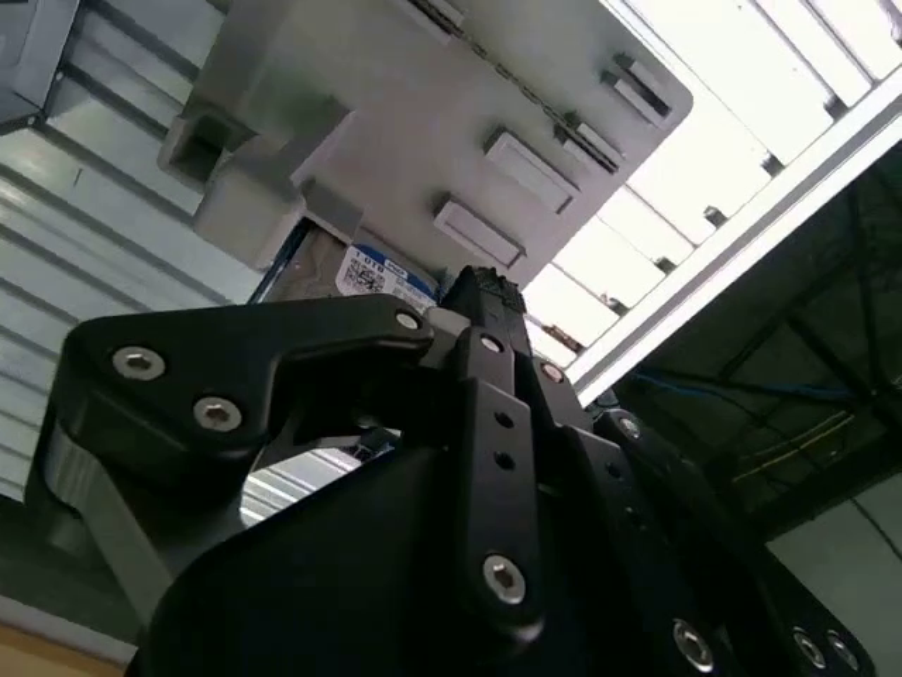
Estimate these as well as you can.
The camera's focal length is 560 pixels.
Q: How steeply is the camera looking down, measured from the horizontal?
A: 57°
